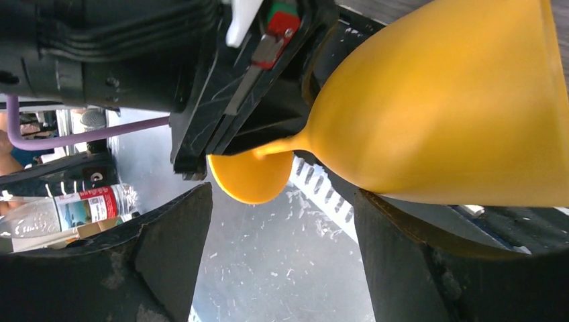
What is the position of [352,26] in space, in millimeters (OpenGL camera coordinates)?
(43, 88, -187)

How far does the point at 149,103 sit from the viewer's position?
0.10 metres

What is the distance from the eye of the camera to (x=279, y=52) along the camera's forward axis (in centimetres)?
8.6

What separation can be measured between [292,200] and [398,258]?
0.539ft

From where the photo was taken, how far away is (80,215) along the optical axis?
51.5 cm

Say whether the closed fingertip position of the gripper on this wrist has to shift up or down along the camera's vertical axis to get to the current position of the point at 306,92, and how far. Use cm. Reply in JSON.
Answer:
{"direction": "up", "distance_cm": 5.1}

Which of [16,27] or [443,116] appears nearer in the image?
[16,27]

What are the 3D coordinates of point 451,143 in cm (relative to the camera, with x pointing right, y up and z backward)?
(5.7, 0.6, -10.0)

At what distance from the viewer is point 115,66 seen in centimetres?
8.9

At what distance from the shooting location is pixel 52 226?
19.58 inches

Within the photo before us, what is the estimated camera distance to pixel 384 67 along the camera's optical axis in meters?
0.12

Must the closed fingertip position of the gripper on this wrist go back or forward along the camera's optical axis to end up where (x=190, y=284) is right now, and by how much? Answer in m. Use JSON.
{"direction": "back", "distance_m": 0.030}

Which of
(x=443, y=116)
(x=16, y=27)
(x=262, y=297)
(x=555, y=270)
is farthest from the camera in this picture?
(x=262, y=297)

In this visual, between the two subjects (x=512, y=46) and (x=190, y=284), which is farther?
(x=190, y=284)

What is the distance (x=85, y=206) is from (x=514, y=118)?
2.036 ft

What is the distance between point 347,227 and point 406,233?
0.13 metres

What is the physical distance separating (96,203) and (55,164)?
0.539 ft

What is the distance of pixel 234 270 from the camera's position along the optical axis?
34.6 centimetres

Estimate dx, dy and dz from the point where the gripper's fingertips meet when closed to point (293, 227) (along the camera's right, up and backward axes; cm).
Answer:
(0.9, -4.1, -10.8)

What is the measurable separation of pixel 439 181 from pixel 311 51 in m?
0.07

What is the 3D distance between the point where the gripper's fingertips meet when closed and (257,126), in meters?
0.04

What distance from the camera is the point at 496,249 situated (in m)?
0.07

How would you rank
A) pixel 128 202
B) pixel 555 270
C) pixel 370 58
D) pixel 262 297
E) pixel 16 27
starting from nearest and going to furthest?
pixel 555 270
pixel 16 27
pixel 370 58
pixel 262 297
pixel 128 202

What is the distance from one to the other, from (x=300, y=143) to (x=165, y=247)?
0.330 ft

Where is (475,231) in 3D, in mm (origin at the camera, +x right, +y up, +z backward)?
(102, -37, -155)

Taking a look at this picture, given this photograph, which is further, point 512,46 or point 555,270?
point 512,46

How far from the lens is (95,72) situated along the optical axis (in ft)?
0.29
